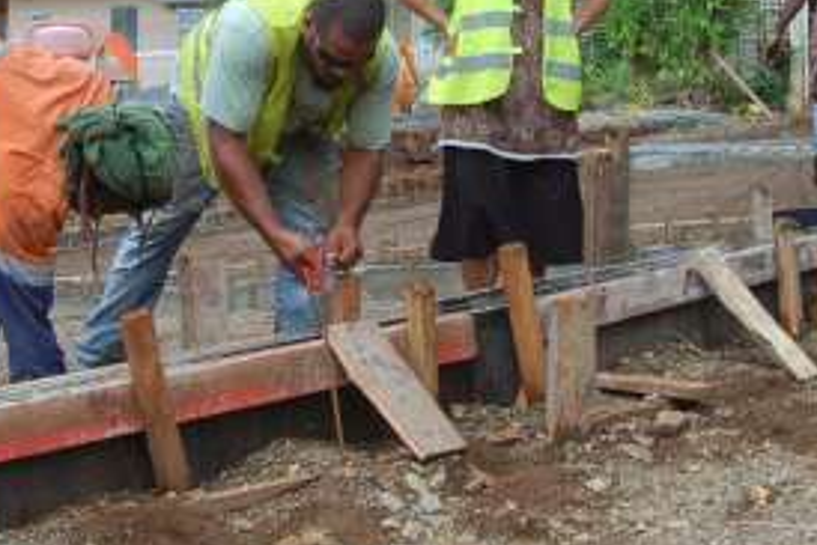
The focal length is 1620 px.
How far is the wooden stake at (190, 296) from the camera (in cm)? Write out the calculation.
Edge pixels: (186, 253), (192, 351)
Real span ≈ 34.4 cm
Span in the image = sqrt((192 - 186)^2 + (351 - 253)^2) = 98 px
Distance = focal length * real span / span in the image = 1620 * 34.4 / 98 = 568.7 cm
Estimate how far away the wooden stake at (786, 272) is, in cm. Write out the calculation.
Edge pixels: (784, 220), (792, 335)
Real span ≈ 38.2 cm
Span in the image = sqrt((792 - 784)^2 + (335 - 220)^2) = 115 px
Distance = focal length * real span / span in the image = 1620 * 38.2 / 115 = 538.1 cm
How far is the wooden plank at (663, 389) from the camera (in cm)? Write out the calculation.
Edge pixels: (594, 380), (713, 393)
Real span ≈ 33.9 cm
Span in the image = sqrt((713 - 594)^2 + (393 - 380)^2) = 120 px
Distance = focal length * real span / span in the image = 1620 * 33.9 / 120 = 457.6 cm
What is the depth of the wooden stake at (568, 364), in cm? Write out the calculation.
Edge pixels: (571, 291), (568, 435)
Real span ≈ 37.2 cm
Span in the image = sqrt((571 - 568)^2 + (435 - 291)^2) = 144 px
Distance = focal length * real span / span in the image = 1620 * 37.2 / 144 = 418.5 cm
